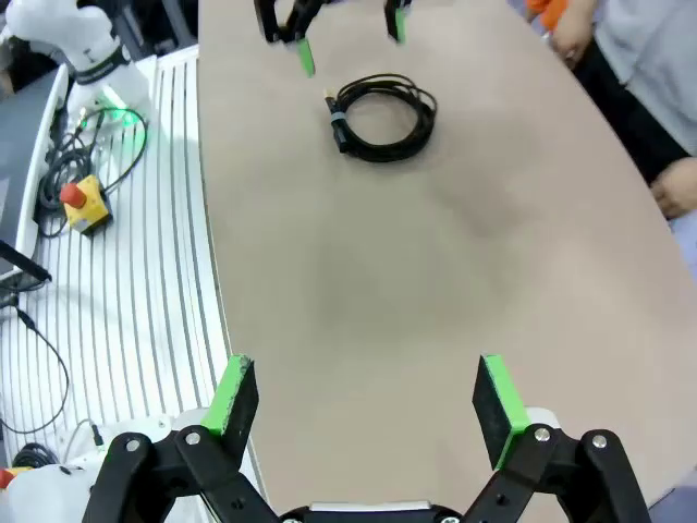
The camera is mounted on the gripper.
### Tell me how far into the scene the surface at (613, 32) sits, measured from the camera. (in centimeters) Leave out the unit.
49.6

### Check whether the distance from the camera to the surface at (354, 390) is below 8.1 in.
nope

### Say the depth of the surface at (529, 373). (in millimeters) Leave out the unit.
375

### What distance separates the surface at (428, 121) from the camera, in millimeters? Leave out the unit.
473

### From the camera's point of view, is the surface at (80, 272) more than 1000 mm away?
nope

